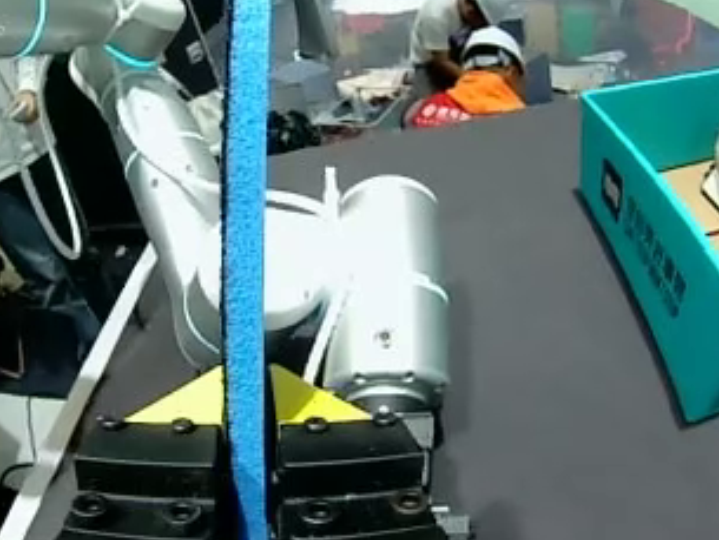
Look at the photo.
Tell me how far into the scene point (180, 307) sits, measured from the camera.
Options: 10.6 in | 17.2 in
17.2 in
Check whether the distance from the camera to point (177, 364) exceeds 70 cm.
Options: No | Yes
No
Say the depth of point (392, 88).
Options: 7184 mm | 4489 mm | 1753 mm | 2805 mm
2805 mm
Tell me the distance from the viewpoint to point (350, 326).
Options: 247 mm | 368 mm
368 mm
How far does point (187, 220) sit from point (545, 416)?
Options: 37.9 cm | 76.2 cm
37.9 cm
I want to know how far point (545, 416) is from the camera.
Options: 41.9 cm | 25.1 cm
41.9 cm
